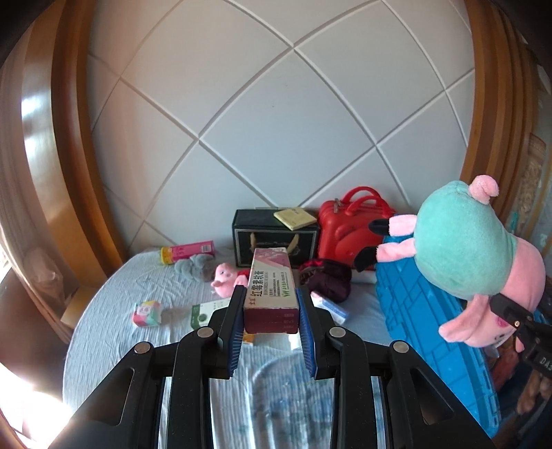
Input: distance from camera to the bedsheet @ 138,283?
Output: That's 0.673 meters.
Input: How far back from the lens is the black box @ 273,235?
Output: That's 0.677 meters.
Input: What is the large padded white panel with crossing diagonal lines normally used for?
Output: It is a headboard, used to lean against at the head of a bed.
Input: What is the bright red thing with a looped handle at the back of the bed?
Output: A red bag
Input: I'm trying to tell which is farther from the camera, the blue crate @ 421,311 or the dark red pouch @ 328,278.
Output: The dark red pouch, by depth.
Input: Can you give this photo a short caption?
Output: A gripper holds up a box over a bed scattered with assorted items, beside a padded white headboard.
